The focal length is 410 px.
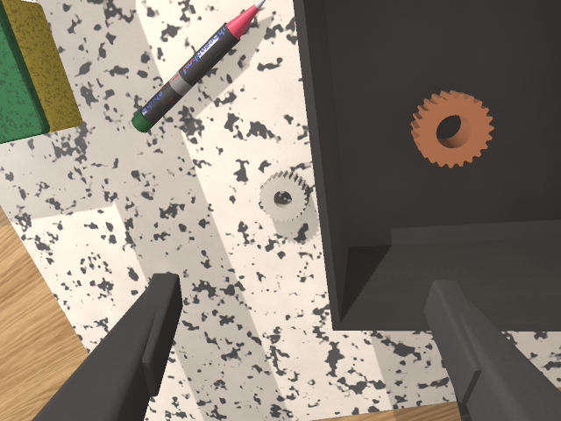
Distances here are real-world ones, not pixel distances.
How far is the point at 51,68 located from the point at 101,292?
6.04 inches

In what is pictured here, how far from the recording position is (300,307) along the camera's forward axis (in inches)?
10.48

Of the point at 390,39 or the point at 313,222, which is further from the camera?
the point at 313,222

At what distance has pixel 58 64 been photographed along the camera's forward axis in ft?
0.78

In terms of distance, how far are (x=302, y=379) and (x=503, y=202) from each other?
174mm

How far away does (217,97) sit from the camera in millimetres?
230

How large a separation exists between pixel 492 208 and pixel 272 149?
4.83 inches

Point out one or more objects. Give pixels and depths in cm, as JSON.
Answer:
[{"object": "gear", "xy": [277, 203], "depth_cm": 23.5}, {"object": "marker", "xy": [194, 69], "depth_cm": 21.6}, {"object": "bin", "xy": [418, 200], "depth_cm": 22.4}]

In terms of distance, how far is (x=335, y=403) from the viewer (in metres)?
0.29

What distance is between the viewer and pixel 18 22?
21.4 cm

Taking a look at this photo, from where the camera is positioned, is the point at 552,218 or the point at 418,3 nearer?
the point at 418,3

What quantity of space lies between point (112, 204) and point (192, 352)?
12.0 cm

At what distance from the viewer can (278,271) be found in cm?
26.0

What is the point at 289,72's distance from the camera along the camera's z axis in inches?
8.56

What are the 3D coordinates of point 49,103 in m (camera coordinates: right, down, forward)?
(-0.127, -0.059, 0.226)

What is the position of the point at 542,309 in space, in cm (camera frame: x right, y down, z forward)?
(10.3, 3.9, 16.2)

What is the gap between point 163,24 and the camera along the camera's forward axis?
0.730 ft

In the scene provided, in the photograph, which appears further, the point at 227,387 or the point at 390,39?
the point at 227,387
